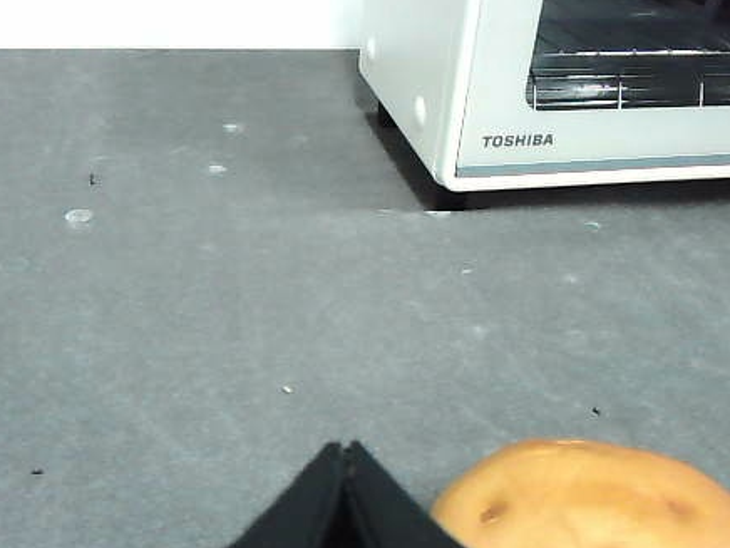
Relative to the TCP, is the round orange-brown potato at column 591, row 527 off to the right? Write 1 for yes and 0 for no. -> 1
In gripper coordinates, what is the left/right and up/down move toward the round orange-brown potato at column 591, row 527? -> To line the gripper up with the round orange-brown potato at column 591, row 527 in its own frame, it should move 6 cm to the right and 5 cm down.
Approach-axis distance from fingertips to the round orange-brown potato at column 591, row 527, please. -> The gripper's remaining advance to be level with the round orange-brown potato at column 591, row 527 is 5 cm.
